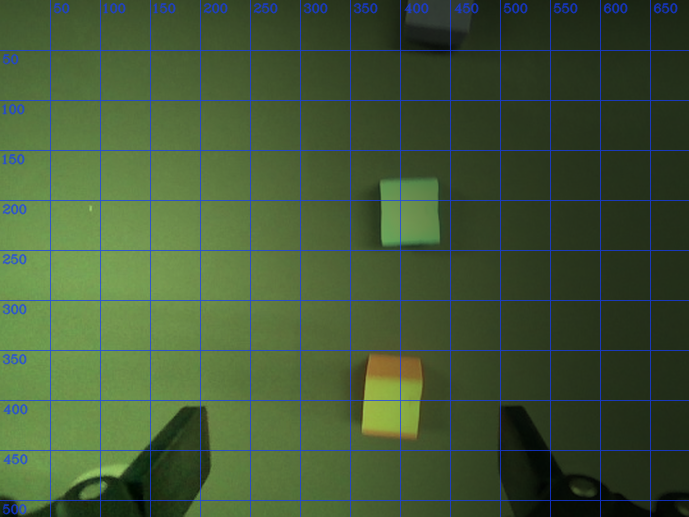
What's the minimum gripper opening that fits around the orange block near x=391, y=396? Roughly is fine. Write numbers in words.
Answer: six centimetres
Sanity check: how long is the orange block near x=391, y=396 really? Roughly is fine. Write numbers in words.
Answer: nine centimetres
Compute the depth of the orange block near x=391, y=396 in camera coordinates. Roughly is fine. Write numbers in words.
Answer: fifty-two centimetres
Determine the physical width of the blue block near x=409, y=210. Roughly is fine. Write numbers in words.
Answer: six centimetres
